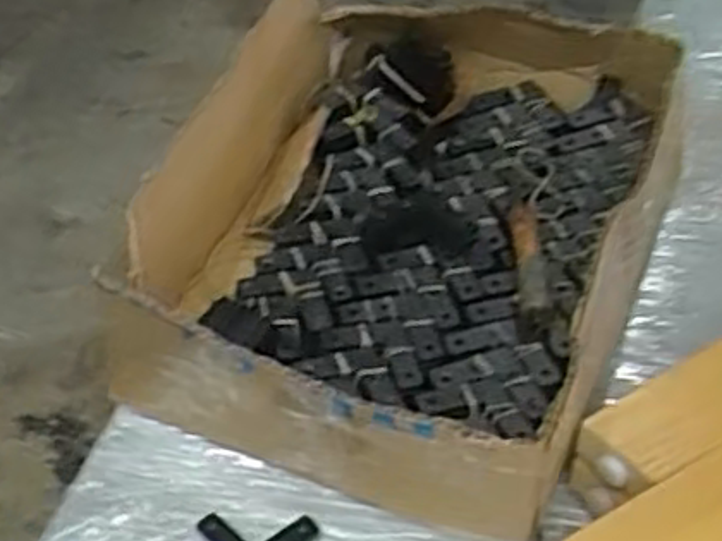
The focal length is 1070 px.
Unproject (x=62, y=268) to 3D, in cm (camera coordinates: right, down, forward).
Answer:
(-50.5, -0.3, 178.6)

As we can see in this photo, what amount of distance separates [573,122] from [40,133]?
57.07 inches

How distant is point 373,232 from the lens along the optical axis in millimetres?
660

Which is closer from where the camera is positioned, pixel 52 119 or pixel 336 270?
pixel 336 270

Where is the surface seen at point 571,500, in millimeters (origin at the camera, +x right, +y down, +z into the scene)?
(113, 124, 594)

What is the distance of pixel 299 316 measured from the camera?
2.038ft

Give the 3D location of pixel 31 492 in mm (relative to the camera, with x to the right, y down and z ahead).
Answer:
(-452, 305, 1452)

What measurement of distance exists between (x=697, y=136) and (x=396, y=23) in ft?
0.740

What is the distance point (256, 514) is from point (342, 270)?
0.151 m

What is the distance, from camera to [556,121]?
2.374 feet

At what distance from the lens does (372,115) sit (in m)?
0.730

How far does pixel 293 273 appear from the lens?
0.642 m

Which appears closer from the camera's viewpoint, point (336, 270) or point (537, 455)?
point (537, 455)

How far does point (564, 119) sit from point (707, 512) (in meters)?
0.296

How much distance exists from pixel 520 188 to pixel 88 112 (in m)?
1.494

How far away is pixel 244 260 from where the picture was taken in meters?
0.713

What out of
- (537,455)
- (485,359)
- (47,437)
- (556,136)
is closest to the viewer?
(537,455)

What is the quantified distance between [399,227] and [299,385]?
0.548 feet

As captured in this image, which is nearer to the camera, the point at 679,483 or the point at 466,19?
the point at 679,483

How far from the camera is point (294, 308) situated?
0.624 m

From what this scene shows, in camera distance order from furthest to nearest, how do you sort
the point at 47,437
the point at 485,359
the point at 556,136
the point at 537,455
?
the point at 47,437 → the point at 556,136 → the point at 485,359 → the point at 537,455

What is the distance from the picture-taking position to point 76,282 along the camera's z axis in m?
1.736

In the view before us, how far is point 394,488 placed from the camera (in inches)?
22.33
